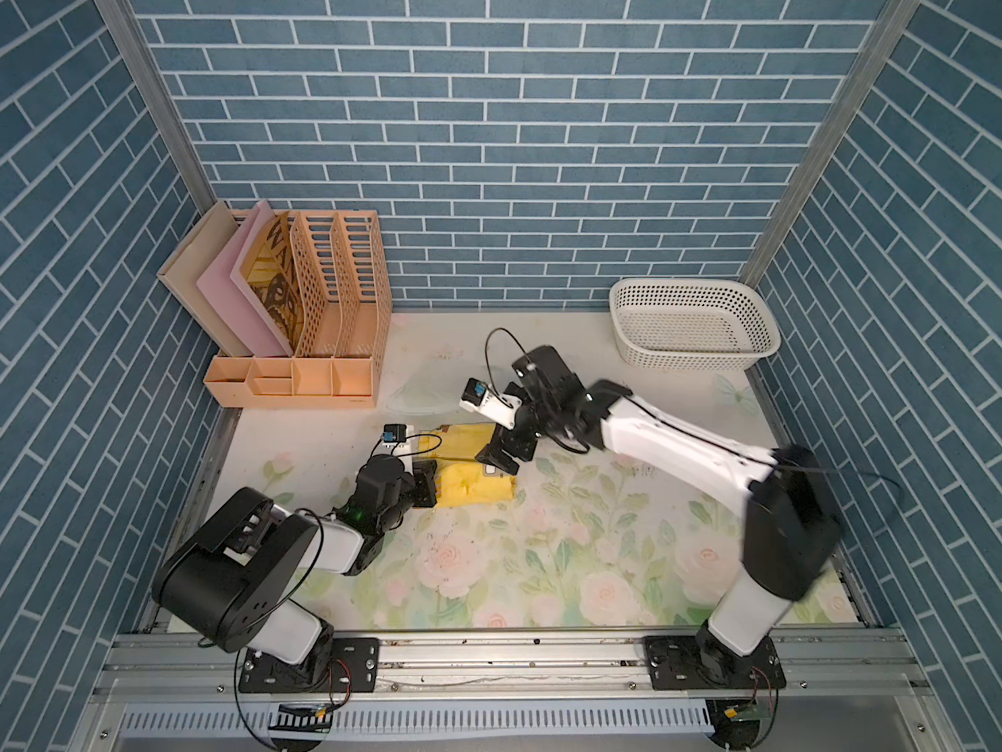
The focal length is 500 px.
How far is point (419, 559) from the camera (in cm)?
85.6
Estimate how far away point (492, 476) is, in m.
0.88
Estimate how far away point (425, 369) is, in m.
1.10
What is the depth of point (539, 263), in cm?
116.2
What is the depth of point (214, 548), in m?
0.47
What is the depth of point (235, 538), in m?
0.52
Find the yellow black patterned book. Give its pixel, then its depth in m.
(271, 268), 1.006 m
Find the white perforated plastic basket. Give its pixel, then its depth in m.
(669, 321), 1.215 m
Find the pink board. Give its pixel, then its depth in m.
(228, 284), 0.877 m
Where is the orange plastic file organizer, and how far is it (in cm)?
(342, 354), 108.5 cm
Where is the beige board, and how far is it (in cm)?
(181, 273), 88.3 cm
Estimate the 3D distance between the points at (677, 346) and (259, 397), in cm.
93.5
